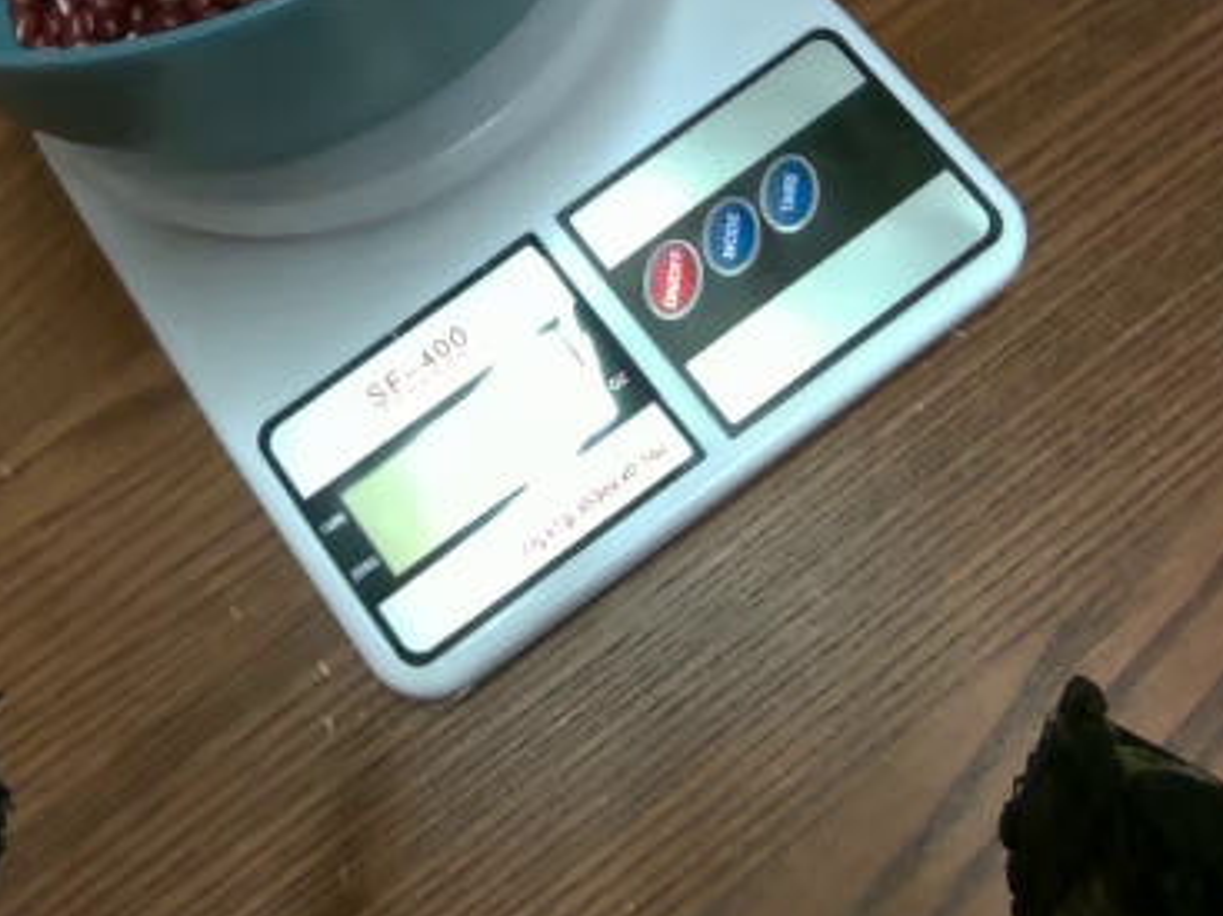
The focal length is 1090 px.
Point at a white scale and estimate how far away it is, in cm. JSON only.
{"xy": [518, 314], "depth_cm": 21.0}
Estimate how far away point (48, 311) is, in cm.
25.0
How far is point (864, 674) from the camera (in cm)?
20.0
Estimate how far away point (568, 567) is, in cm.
19.9
